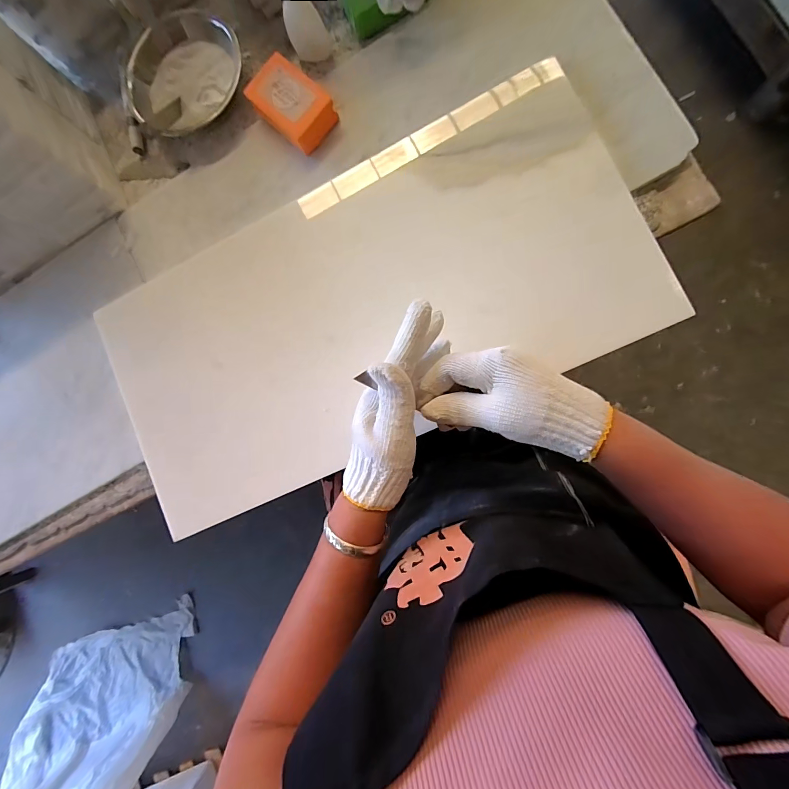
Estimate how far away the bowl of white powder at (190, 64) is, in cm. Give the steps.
Edges: (184, 8), (183, 135)
Actual size ≈ 15.1 cm
Size in the image = √((184 − 183)² + (135 − 8)²) = 127 px
Focal length ≈ 370 px
Depth = focal length × actual size ÷ size in the image = 370 × 15.1 ÷ 127 = 44.0 cm
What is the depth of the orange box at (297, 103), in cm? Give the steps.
Edges: (257, 73), (329, 134)
Actual size ≈ 10.8 cm
Size in the image = √((329 − 257)² + (134 − 73)²) = 94 px
Depth = focal length × actual size ÷ size in the image = 370 × 10.8 ÷ 94 = 42.5 cm
